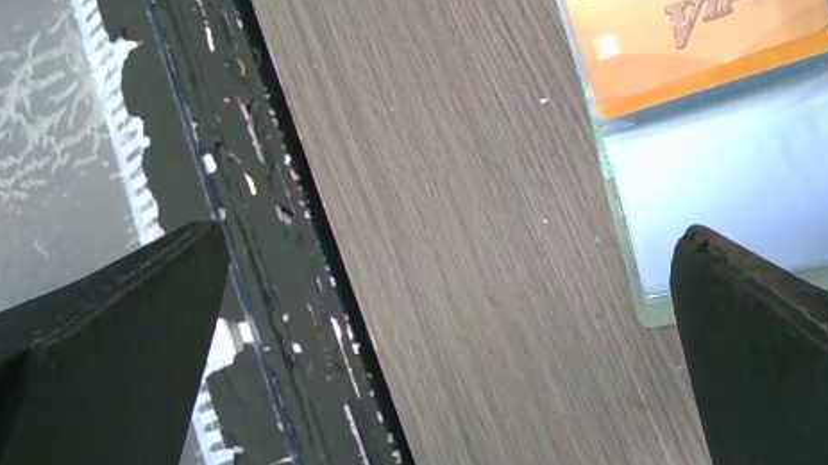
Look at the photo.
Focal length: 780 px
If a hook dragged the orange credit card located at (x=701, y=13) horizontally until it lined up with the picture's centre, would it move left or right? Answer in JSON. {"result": "left"}
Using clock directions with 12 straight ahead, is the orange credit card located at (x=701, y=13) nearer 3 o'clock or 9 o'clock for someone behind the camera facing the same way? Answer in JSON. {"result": "3 o'clock"}
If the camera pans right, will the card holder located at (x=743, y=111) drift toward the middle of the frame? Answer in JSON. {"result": "yes"}
